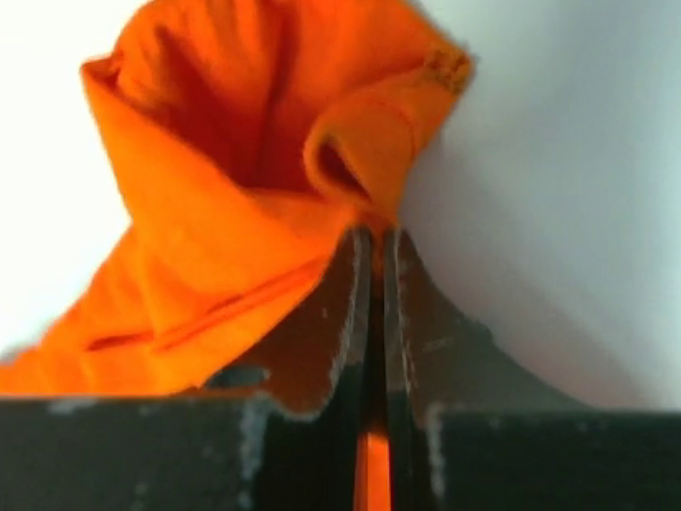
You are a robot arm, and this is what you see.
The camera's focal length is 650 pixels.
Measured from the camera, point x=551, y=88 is 15.6 cm away.
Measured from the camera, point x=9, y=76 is 23.5 cm away.
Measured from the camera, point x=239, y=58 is 17.7 cm away.
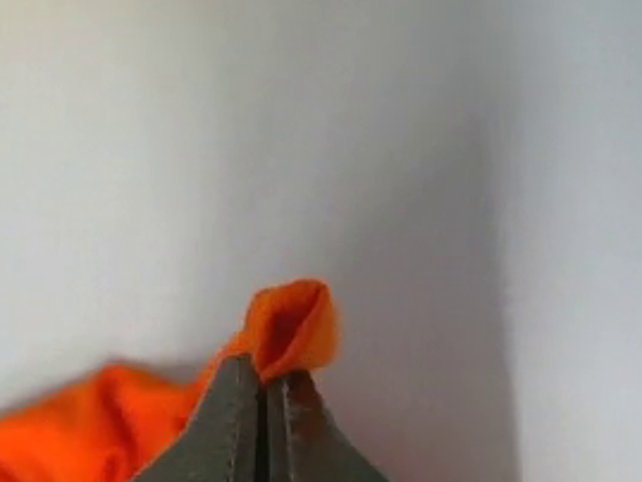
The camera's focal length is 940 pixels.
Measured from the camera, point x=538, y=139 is 25.9 cm away.
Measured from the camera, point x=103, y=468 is 29.8 cm away.
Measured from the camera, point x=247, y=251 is 28.8 cm away.
